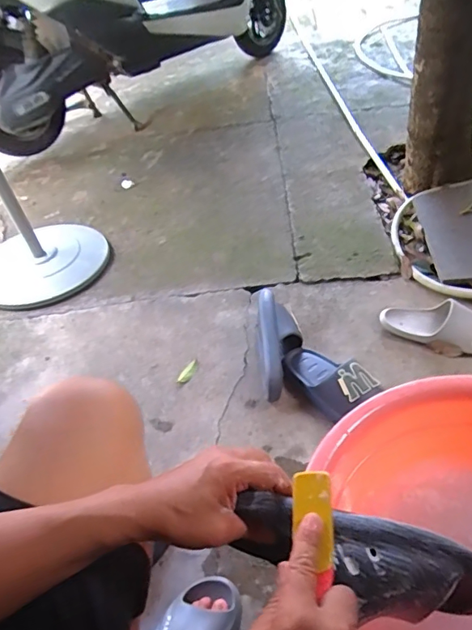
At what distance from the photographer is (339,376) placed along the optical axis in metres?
0.97

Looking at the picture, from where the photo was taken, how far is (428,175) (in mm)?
1473

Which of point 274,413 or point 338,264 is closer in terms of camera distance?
point 274,413

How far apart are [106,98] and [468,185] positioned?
1.64 metres

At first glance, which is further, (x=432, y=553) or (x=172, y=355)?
(x=172, y=355)

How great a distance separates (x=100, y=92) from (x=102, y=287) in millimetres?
1277

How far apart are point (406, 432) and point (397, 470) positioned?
2.17 inches

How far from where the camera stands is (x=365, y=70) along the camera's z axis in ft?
7.84

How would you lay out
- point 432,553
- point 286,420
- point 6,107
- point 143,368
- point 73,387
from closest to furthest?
point 432,553 < point 73,387 < point 286,420 < point 143,368 < point 6,107

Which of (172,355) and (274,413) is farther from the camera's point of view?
(172,355)

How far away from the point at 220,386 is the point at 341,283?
46.1 centimetres

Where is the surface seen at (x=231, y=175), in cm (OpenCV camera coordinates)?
(-1.1, -50.2, 178.6)

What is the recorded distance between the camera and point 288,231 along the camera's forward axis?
1.50 metres

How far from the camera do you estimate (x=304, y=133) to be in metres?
1.96

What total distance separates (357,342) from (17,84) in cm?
146.7

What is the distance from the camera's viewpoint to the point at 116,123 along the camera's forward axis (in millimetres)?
2226

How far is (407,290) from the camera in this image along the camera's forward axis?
1269 mm

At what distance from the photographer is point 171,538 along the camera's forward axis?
16.24 inches

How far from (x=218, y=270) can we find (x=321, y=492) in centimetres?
104.7

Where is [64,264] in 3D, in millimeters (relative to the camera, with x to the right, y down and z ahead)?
(-490, -143, 1443)

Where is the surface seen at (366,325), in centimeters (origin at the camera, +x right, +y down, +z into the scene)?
(32.8, 2.8, 119.1)

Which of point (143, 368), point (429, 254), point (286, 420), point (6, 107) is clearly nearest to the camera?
point (286, 420)

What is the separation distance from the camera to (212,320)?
4.170 feet
